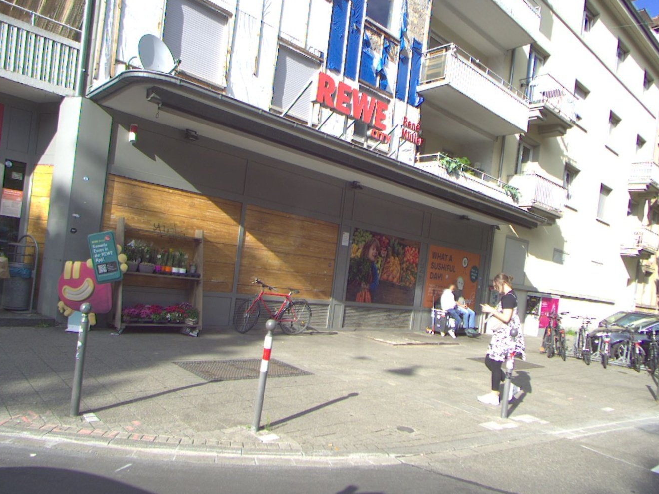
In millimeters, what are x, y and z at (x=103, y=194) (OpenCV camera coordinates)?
(-3646, -801, 7921)

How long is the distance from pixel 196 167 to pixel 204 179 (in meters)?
0.25

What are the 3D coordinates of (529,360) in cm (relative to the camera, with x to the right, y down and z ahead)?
(262, 143, 641)

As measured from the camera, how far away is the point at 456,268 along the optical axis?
1494 centimetres

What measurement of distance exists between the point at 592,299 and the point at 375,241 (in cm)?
1502

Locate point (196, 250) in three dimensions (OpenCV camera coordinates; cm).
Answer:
(-245, 6, 899)

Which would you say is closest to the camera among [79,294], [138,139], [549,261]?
[79,294]

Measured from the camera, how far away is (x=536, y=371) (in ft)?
32.2

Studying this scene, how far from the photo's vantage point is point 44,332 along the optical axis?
7079mm

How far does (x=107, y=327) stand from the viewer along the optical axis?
7.79 meters

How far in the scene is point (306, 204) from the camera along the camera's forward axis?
35.6 feet

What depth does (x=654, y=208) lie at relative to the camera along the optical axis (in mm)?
28030

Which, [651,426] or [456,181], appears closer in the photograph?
[651,426]

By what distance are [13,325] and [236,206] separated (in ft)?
14.0

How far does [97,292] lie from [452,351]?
287 inches

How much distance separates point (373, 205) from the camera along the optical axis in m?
12.3

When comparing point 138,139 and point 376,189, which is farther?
point 376,189

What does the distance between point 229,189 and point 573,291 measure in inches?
680

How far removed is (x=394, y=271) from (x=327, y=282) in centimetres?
237

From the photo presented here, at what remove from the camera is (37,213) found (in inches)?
317

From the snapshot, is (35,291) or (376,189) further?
(376,189)

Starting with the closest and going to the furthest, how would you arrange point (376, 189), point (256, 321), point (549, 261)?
point (256, 321)
point (376, 189)
point (549, 261)

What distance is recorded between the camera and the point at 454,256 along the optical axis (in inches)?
583
